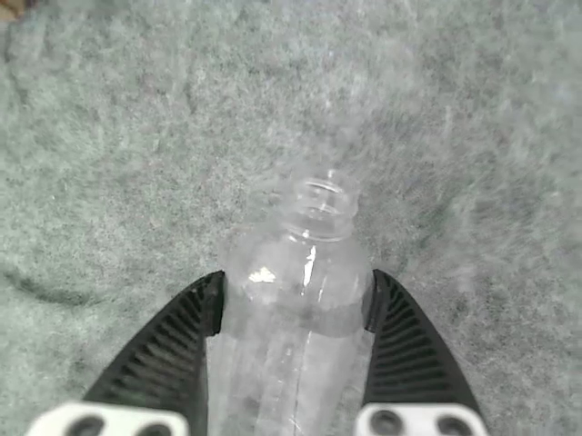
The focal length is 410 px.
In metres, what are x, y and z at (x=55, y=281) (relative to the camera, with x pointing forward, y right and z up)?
(0.160, -0.089, -0.025)

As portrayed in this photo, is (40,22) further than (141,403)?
Yes

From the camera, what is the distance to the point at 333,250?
5.53 inches

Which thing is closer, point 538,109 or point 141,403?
point 141,403

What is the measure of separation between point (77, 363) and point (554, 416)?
0.629ft

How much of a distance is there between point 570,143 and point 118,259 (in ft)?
0.581

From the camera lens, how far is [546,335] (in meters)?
0.163

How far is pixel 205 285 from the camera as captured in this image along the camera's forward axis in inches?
4.93

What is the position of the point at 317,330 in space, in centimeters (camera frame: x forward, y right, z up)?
(13.9, 1.0, -3.8)

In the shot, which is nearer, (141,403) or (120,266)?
(141,403)

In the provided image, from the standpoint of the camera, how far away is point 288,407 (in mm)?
146

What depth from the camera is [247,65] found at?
0.151m

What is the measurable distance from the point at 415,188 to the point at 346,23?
6.6 centimetres

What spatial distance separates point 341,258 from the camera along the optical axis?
0.459ft

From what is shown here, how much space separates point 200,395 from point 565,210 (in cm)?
14.9

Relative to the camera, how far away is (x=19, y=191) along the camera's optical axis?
15.6 cm

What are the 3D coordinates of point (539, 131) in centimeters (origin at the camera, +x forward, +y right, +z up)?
(15.4, 9.4, 3.2)

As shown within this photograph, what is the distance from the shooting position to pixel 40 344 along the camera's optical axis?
0.161 metres

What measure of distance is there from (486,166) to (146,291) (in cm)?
13.8

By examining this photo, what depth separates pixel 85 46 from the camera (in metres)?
0.149

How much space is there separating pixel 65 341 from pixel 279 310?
8.8 centimetres
